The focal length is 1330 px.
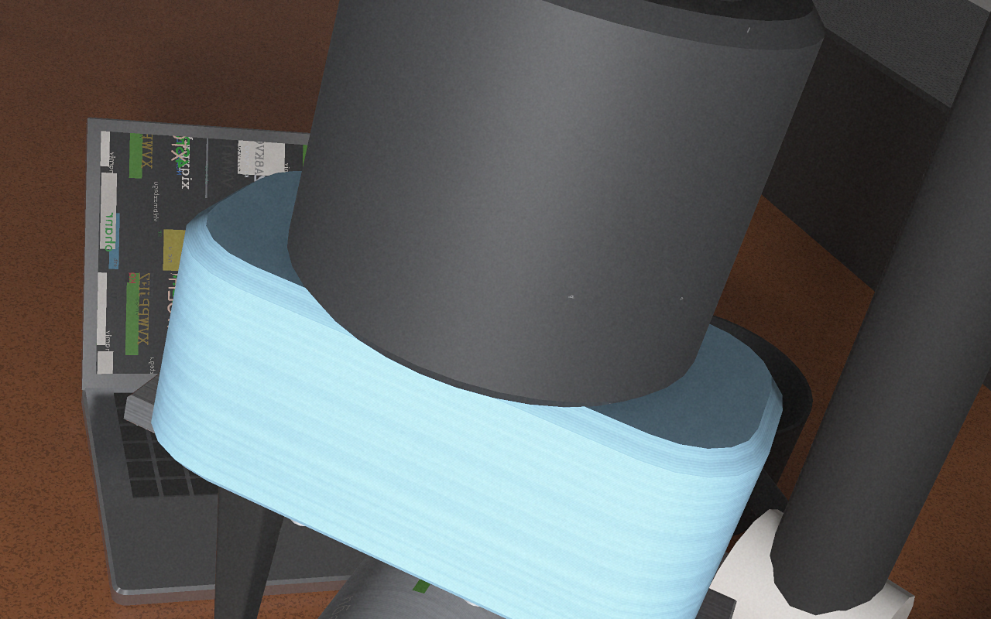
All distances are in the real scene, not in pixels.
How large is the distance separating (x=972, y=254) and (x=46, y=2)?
51.22 inches

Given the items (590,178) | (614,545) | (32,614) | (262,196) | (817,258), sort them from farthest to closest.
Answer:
(817,258) > (32,614) > (262,196) > (614,545) > (590,178)

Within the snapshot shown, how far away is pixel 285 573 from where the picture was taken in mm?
802

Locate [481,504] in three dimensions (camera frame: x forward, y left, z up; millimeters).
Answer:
(214, 2, -32)

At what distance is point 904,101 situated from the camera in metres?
1.34

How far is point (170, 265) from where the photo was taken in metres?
0.93

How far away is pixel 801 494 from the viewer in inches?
22.74

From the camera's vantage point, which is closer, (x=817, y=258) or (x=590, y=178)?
(x=590, y=178)

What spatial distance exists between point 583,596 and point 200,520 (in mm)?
647

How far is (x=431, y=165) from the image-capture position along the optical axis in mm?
184

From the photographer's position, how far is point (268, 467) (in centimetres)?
22.6

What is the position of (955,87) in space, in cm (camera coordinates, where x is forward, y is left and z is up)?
(489.2, -169.8, 81.8)

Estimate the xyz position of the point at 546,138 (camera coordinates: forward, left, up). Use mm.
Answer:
(178, -7, 23)

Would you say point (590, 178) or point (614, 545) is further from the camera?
point (614, 545)

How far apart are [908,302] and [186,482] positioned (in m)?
0.51

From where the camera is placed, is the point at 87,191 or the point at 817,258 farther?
the point at 817,258

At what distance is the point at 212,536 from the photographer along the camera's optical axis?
0.81 metres

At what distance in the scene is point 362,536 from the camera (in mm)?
225

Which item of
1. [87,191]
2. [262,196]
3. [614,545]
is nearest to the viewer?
[614,545]

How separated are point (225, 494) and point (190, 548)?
0.57 m

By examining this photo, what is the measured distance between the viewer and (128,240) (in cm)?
92.0

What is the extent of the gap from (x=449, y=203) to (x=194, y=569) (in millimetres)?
649
